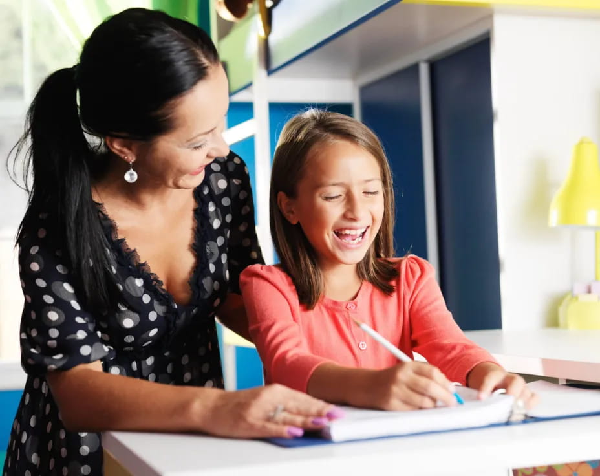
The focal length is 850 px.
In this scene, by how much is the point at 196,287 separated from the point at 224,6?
76.9 inches

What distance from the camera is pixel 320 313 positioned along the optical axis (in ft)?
4.27

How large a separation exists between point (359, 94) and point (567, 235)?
1.26 meters

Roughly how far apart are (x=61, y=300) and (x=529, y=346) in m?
1.15

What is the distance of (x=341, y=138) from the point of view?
4.40 ft

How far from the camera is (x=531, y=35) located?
2447 millimetres

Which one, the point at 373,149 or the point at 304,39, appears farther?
the point at 304,39

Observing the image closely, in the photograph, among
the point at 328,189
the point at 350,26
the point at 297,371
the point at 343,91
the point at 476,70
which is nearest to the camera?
the point at 297,371

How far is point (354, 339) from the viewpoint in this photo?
1285mm

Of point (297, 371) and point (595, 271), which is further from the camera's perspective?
point (595, 271)

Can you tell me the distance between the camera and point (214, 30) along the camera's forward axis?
3.28 metres

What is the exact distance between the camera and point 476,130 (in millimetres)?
2707

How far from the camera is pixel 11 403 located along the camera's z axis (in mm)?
3393

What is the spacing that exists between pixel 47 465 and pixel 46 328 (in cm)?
27

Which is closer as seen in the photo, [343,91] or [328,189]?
[328,189]

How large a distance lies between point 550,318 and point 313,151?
4.52 ft

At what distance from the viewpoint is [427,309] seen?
1.31 meters

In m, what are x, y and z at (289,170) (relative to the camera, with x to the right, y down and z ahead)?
(-0.02, -0.11, 1.38)

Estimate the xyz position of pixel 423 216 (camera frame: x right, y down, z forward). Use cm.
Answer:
(44, -7, 302)

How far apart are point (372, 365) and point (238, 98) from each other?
2331 millimetres

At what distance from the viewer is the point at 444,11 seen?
2.37 meters

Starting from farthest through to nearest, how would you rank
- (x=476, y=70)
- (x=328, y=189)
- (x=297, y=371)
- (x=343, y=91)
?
1. (x=343, y=91)
2. (x=476, y=70)
3. (x=328, y=189)
4. (x=297, y=371)

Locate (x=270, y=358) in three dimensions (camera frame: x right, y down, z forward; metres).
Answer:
(-0.04, 0.16, 1.14)
